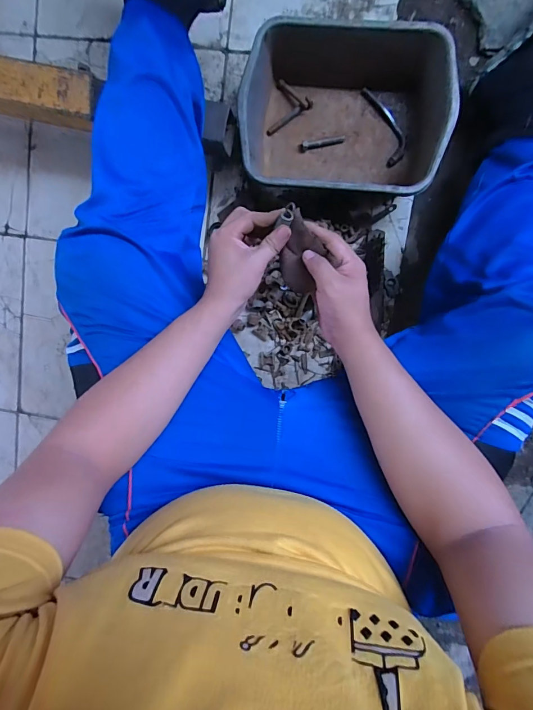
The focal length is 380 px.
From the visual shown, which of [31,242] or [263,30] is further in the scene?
[31,242]

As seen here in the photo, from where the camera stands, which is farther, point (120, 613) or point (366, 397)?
point (366, 397)

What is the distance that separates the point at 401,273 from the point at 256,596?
25.27 inches

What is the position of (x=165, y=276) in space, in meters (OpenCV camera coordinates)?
(-0.138, -0.107, 0.514)

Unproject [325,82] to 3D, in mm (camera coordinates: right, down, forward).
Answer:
(111, -511, 711)

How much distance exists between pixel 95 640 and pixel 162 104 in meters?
0.605

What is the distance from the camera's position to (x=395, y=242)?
0.744 m

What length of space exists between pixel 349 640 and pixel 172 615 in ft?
0.389

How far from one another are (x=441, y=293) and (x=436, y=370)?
5.85 inches

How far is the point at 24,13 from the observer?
0.773m

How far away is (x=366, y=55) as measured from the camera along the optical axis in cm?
65.6

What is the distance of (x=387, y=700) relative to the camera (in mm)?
216

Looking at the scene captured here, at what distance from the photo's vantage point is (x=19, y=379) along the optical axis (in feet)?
2.874

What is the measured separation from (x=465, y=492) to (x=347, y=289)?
244 millimetres

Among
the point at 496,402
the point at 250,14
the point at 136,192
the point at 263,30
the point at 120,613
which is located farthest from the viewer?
the point at 250,14

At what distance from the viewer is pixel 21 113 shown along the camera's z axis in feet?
2.177

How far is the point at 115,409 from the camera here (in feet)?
1.359

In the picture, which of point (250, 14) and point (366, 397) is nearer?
point (366, 397)

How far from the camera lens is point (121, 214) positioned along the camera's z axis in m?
0.503

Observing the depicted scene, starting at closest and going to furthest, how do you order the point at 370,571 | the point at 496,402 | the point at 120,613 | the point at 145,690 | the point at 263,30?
the point at 145,690 < the point at 120,613 < the point at 370,571 < the point at 496,402 < the point at 263,30

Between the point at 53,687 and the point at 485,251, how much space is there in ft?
2.036

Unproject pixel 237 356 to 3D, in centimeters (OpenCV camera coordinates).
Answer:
(-4.3, 0.2, 56.8)

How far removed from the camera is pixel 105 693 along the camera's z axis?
0.188m
